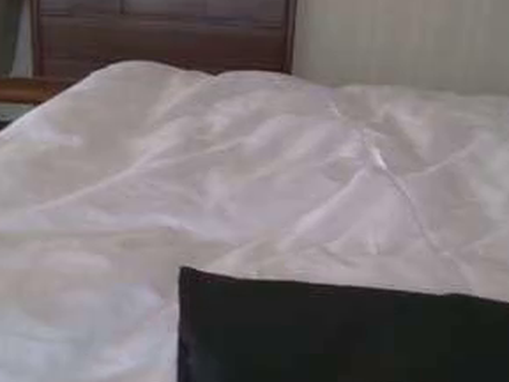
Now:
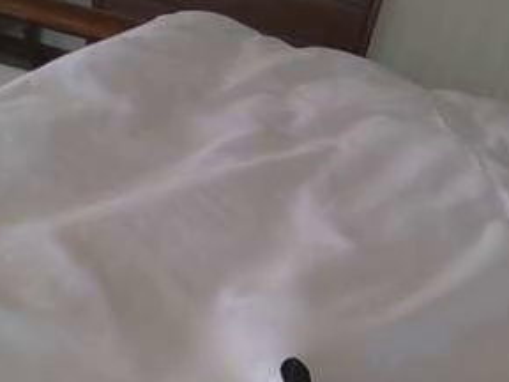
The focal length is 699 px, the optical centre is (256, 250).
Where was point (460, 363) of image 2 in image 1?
[316, 245]
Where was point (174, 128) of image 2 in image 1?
[116, 150]
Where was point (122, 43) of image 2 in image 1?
[65, 98]
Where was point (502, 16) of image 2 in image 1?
[409, 12]
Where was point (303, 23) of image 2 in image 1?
[228, 54]
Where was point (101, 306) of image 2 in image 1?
[81, 244]
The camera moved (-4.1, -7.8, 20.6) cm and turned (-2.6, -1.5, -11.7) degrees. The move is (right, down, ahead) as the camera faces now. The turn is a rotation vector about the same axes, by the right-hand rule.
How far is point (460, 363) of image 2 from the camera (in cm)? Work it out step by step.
In image 1: (316, 245)
Lens distortion: small
Without the rotation = (316, 245) rotated by (2.6, 1.5, 11.7) degrees = (337, 228)
Disparity in y = 228 - 363 = -135 px
Pixels from centre = 228 - 250 = -22 px
Depth = (focal length * move down - pixels from centre * move ahead) / disparity = (699 * (-7.8) - (-22) * 20.6) / (-135) = (-5452.2 - (-453.2)) / (-135) = -4999 / (-135) = 37.0 cm
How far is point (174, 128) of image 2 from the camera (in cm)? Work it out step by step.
In image 1: (116, 150)
Lens distortion: small
Without the rotation = (116, 150) rotated by (2.6, 1.5, 11.7) degrees = (160, 93)
Disparity in y = 93 - 128 = -35 px
Pixels from centre = 93 - 250 = -157 px
Depth = (focal length * move down - pixels from centre * move ahead) / disparity = (699 * (-7.8) - (-157) * 20.6) / (-35) = (-5452.2 - (-3234.2)) / (-35) = -2218 / (-35) = 63.4 cm
